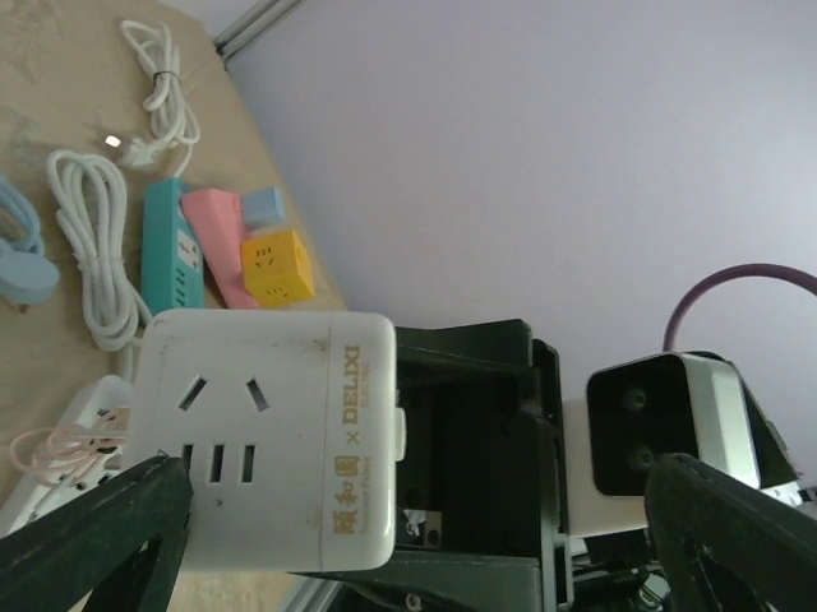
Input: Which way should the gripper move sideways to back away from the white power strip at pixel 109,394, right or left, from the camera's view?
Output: Right.
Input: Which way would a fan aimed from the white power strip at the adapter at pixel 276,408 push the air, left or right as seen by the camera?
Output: Right.
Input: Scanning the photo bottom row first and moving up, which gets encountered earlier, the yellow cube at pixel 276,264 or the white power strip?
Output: The white power strip.
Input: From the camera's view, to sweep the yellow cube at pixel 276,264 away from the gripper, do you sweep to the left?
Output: Yes.
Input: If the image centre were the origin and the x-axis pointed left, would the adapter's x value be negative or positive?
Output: Positive.
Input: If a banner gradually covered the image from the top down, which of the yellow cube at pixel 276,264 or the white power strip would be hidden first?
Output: The yellow cube.
